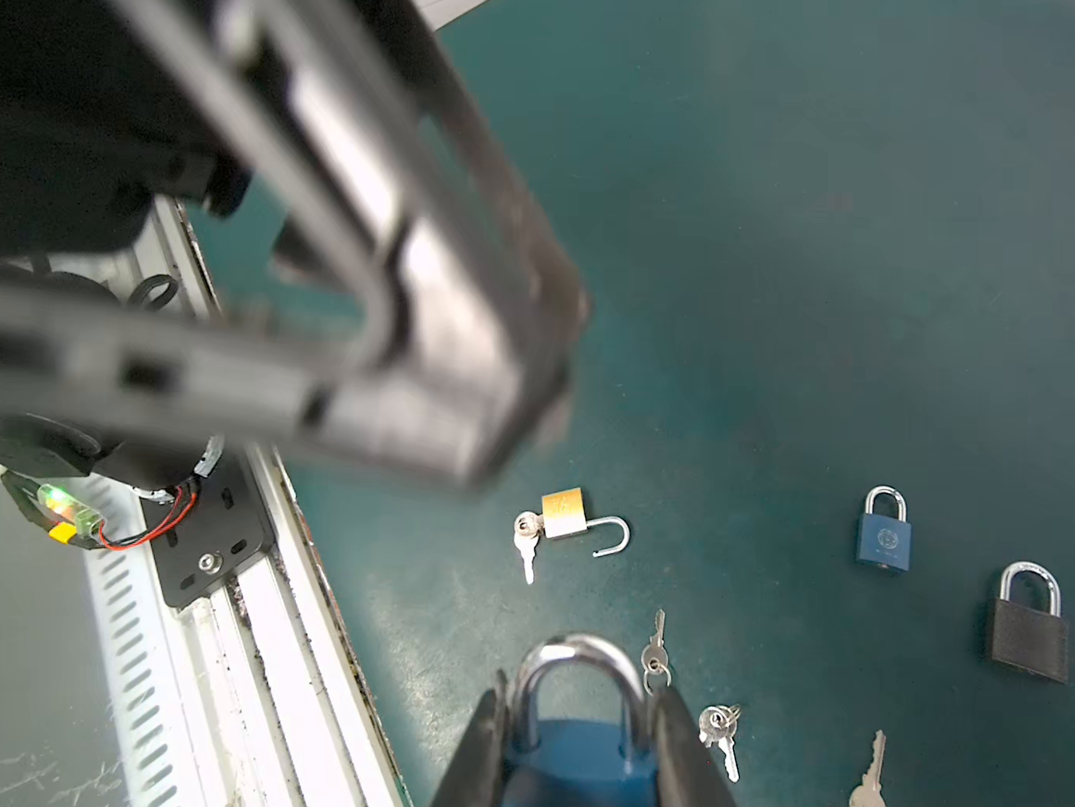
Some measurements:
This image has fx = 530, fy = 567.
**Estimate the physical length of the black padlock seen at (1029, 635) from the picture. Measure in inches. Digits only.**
2.1

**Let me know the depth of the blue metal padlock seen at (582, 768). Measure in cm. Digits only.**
7.7

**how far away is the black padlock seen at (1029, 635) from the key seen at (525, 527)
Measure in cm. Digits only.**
26.0

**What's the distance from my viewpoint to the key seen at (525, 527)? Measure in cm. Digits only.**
31.9

